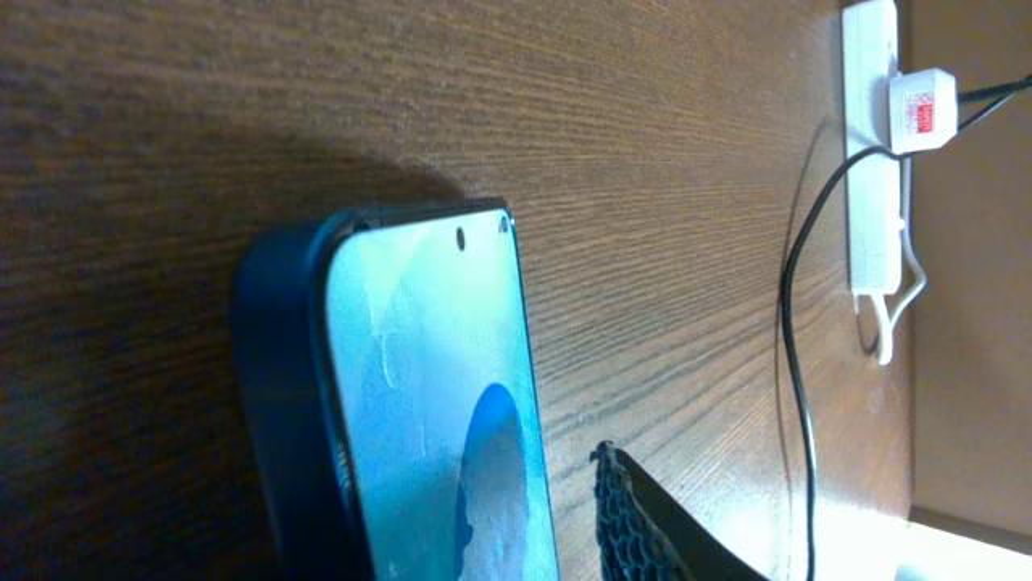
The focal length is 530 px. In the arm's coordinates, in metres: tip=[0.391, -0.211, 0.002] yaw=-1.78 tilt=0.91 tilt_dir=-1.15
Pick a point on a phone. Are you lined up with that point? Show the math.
Phone: at (392, 489)
Going straight down, the gripper lands at: (456, 459)
Offset right in the image ≈ -0.035 m
Offset up in the image ≈ 0.009 m (measured parallel to the ground, though from here the point appears below the landing spot)
Image right, in the arm's axes = (cos(yaw), sin(yaw)) = (cos(-1.78), sin(-1.78)) = (-0.208, -0.978)
Image up, in the arm's axes = (-sin(yaw), cos(yaw)) = (0.978, -0.208)
Move = offset right · image right + offset up · image up = -0.035 · (-0.208, -0.978) + 0.009 · (0.978, -0.208) = (0.016, 0.032) m
Goal = tip + move = (0.391, -0.211) + (0.016, 0.032) = (0.407, -0.179) m
Length of the move = √(0.016² + 0.032²) = 0.036 m
Lined up (within 0.02 m)? 0.036 ≥ 0.02, so no
